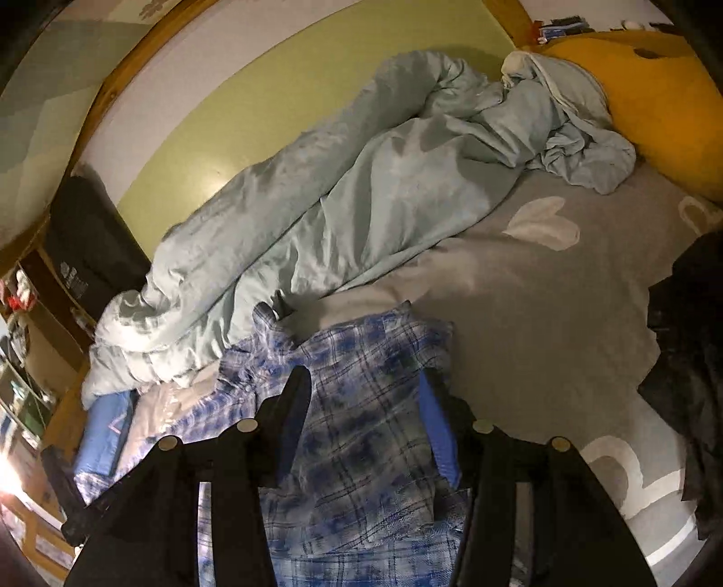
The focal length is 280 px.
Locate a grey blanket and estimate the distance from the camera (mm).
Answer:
(542,316), 225 mm

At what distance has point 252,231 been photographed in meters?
0.443

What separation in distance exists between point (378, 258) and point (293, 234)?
5.92 inches

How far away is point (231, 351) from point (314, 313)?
20.1cm

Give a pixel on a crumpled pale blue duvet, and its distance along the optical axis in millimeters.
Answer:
[362,190], 408 millimeters

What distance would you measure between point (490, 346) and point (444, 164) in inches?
10.63

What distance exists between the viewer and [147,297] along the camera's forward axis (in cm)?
56.9

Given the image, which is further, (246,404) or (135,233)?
(135,233)

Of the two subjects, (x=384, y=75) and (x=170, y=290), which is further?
(x=170, y=290)

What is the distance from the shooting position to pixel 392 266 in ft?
1.357

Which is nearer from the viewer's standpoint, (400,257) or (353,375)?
(353,375)

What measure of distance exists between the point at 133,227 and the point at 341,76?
0.872 meters

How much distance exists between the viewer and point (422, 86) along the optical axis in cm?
46.9

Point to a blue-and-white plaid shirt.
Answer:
(362, 452)

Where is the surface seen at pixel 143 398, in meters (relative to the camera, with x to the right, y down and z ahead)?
(-0.728, 0.323, 0.682)

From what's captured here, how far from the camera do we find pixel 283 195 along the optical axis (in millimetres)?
433

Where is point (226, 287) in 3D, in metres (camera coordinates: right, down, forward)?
(-0.252, -0.027, 0.480)

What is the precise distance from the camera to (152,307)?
1.864 feet

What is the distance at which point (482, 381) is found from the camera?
22.2 cm

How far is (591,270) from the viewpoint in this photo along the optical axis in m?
0.216

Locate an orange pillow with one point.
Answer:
(669,118)
